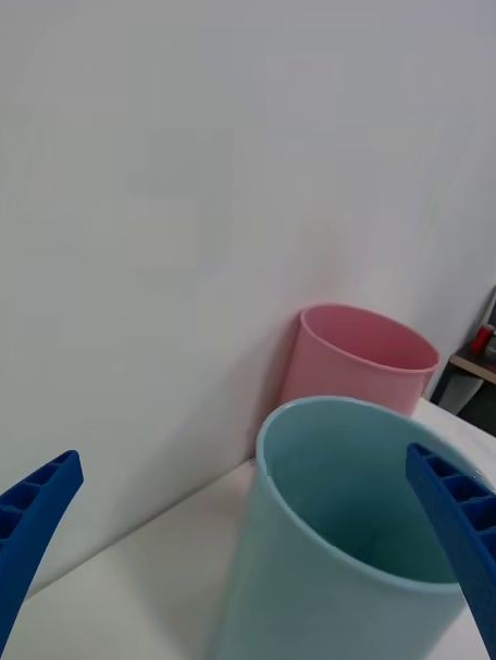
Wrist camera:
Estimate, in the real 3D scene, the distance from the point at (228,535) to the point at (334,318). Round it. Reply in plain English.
It comes to 12 in.
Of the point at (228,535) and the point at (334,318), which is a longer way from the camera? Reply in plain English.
The point at (334,318).
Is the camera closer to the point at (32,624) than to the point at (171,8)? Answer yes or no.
No
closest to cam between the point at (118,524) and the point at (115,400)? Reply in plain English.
Closer: the point at (115,400)
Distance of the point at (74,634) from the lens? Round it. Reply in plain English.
I'd say 14 in.
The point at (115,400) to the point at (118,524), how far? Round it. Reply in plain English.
6 in
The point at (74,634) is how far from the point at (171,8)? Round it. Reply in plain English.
Around 18 in, point to point.
